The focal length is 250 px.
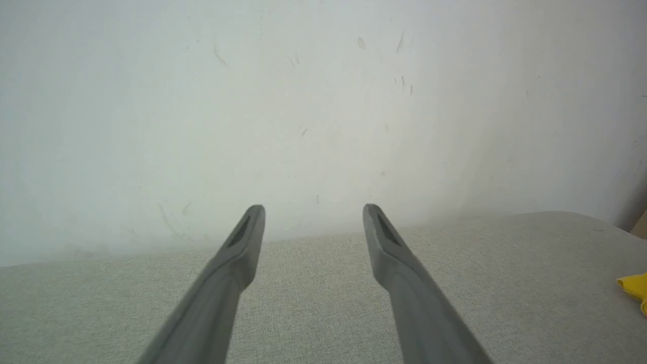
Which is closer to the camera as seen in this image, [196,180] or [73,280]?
[73,280]

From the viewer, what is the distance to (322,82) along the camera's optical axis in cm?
39.3

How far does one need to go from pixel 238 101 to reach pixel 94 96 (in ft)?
0.64

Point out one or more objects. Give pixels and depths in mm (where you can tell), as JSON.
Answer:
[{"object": "white wall", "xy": [304, 99], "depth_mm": 398}, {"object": "garment", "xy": [639, 291]}]

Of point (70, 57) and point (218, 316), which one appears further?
point (70, 57)

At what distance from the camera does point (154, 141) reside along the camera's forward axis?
0.38 meters

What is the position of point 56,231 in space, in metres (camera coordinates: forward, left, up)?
(0.402, 0.445, -0.084)

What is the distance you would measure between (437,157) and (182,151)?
1.500 feet

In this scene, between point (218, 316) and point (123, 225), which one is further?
point (123, 225)

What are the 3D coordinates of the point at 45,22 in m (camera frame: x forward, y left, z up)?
(0.288, 0.352, 0.202)

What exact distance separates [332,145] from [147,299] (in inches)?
12.88

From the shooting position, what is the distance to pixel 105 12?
29.9 centimetres

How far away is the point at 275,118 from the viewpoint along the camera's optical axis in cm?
40.0

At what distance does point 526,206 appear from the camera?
0.61m

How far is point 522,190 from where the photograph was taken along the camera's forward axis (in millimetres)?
588

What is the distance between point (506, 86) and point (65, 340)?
71.0 cm

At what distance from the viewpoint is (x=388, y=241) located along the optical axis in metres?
0.08

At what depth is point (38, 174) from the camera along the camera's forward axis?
1.179 feet
